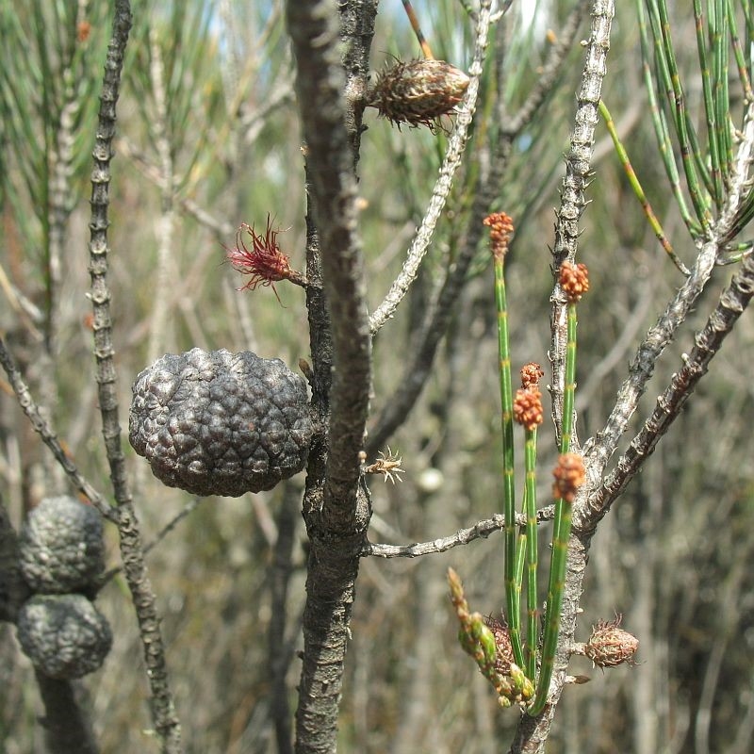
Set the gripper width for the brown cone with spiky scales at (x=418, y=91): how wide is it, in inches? 0.4 in
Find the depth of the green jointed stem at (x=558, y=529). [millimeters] 143 mm
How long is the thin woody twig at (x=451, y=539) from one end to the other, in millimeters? 28 mm
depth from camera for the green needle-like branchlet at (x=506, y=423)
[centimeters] 15.4 cm
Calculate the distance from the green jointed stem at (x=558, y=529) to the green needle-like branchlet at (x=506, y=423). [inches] 0.7 in
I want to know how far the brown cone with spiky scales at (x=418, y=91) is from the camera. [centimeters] 15.8 cm
